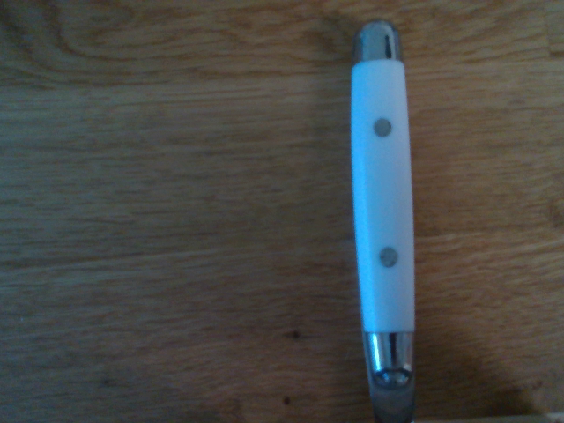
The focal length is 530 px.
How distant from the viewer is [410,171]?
0.146 meters

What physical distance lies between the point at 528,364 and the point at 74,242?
0.132m

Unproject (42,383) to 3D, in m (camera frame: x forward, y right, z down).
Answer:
(0.151, -0.067, 0.050)

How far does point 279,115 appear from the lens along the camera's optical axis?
15.9cm

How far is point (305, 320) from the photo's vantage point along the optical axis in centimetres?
15.1

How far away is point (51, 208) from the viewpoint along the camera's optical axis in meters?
0.157

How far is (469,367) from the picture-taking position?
149 mm

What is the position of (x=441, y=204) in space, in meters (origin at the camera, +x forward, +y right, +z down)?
(0.155, 0.046, -0.001)

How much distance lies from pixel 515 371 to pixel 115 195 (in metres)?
0.123

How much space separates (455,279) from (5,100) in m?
0.142

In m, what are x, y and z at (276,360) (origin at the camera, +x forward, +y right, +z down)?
(0.150, -0.002, 0.043)

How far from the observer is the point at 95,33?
0.164m

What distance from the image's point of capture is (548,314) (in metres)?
0.150

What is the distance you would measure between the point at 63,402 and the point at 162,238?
0.173 feet

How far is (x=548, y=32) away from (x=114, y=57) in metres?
0.130

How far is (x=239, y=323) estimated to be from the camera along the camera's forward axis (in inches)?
5.98

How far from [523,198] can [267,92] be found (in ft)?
0.263

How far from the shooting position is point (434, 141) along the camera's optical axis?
0.157m
